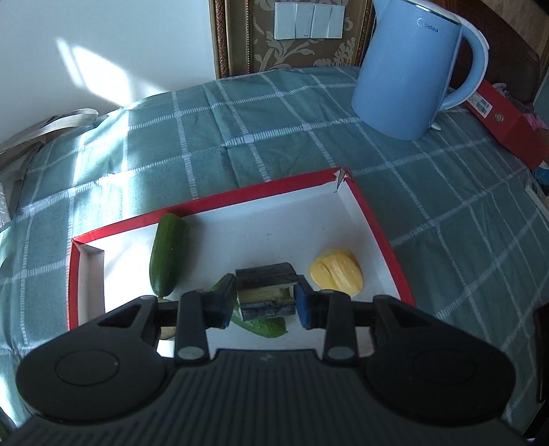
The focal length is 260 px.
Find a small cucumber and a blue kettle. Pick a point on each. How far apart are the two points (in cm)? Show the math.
Small cucumber: pixel (170, 243), depth ≈ 22.5 cm
Blue kettle: pixel (399, 95), depth ≈ 31.6 cm
Gap across the image ≈ 35.7 cm
Depth gap = 31.6 - 22.5 = 9.1 cm
Straight-line distance = sqrt(gap across the image^2 + depth gap^2) = sqrt(35.7^2 + 9.1^2) = 36.8 cm
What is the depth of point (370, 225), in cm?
24.5
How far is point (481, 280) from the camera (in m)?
0.238
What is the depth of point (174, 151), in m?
0.333
